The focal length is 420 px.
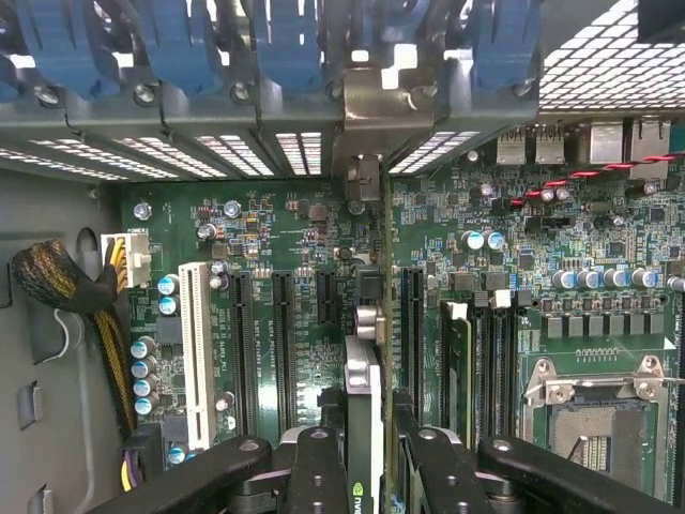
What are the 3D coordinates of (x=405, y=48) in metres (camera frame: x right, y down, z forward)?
(0.013, -0.045, 0.089)

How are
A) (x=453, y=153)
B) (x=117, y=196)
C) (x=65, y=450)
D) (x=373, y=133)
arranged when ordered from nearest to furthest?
(x=373, y=133) → (x=453, y=153) → (x=65, y=450) → (x=117, y=196)

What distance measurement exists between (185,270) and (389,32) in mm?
138

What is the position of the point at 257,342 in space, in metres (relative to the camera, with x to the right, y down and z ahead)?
(-0.040, 0.038, 0.203)

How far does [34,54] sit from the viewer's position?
0.247ft

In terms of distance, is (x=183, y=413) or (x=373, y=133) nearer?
(x=373, y=133)

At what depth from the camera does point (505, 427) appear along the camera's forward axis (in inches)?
8.28

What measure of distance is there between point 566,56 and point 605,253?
0.131 metres

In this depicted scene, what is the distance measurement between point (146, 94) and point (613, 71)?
0.416ft

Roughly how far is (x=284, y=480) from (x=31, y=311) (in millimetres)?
110

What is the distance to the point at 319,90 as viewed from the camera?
0.090 m

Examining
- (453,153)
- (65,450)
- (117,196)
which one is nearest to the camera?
(453,153)

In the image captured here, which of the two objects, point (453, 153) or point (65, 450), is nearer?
point (453, 153)

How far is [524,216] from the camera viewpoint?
205 mm

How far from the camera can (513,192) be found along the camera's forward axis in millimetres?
204

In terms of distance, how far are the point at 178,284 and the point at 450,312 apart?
0.127m

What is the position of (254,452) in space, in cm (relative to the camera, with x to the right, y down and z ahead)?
(-2.1, 4.6, 10.1)

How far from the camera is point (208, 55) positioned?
0.078m

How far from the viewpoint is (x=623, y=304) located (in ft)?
0.687

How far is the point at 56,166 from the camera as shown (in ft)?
0.435

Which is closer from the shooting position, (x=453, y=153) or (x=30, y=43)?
(x=30, y=43)

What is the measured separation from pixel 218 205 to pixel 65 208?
0.202ft

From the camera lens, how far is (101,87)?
0.273ft
